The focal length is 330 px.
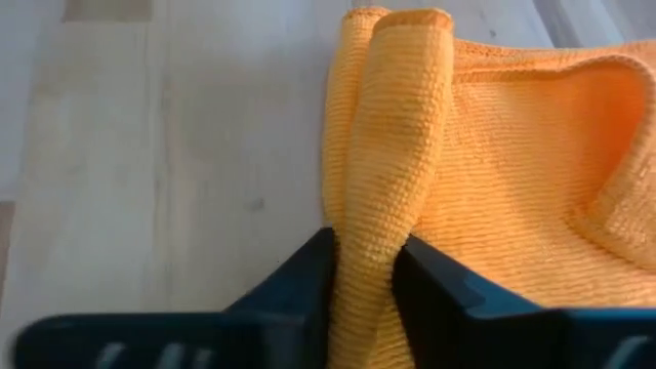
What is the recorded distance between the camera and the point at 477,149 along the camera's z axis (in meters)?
0.12

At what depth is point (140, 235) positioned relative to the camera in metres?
0.09

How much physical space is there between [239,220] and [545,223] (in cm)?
10.3

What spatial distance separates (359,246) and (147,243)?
58 millimetres

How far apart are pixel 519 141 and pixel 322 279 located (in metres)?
0.10

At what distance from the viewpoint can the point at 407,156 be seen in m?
0.09

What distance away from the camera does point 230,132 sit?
0.347 feet

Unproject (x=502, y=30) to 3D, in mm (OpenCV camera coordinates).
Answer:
(76, -69, 146)

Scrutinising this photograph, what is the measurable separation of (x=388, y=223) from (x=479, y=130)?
0.201 ft

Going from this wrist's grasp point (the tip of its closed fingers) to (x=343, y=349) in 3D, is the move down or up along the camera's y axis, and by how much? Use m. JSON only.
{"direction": "down", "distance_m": 0.024}

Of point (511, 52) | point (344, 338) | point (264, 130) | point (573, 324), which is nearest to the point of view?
point (573, 324)

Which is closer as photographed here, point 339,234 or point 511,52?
point 339,234

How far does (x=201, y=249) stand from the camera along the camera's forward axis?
93 mm

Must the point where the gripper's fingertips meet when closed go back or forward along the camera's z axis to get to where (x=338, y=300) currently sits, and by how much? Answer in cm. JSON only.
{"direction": "back", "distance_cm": 2.2}

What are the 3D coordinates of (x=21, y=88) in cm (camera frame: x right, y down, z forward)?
(-9.2, -2.9, 9.8)

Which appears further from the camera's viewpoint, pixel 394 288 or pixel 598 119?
pixel 598 119

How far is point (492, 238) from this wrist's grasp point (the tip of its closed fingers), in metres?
0.04

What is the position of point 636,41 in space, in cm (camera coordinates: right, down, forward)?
(14.9, -7.1, 16.2)

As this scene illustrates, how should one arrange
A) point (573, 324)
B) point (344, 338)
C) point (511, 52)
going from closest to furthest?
1. point (573, 324)
2. point (344, 338)
3. point (511, 52)

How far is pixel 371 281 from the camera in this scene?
8.7cm

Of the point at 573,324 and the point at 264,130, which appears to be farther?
the point at 264,130

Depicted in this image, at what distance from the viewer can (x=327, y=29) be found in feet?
0.42

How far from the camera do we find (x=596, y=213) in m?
0.12

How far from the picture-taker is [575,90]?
13.1 cm

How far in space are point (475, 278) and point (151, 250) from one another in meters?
0.08

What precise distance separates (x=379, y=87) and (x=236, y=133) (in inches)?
1.85

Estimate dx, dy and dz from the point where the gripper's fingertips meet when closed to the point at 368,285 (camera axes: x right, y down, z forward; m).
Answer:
(-0.001, 0.008, -0.023)
